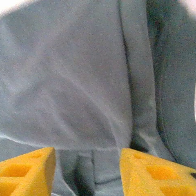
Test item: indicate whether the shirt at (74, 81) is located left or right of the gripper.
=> left
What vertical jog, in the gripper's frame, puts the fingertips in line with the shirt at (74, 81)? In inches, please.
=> up: 0.6 inches
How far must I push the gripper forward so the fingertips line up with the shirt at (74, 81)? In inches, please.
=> 3.2 inches
